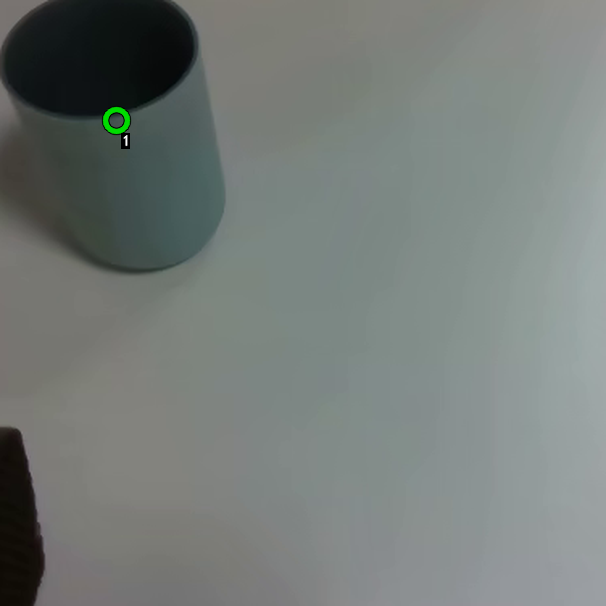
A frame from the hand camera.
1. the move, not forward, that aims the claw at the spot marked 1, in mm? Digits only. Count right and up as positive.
-99, 0
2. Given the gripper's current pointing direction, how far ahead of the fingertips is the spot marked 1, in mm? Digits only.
205
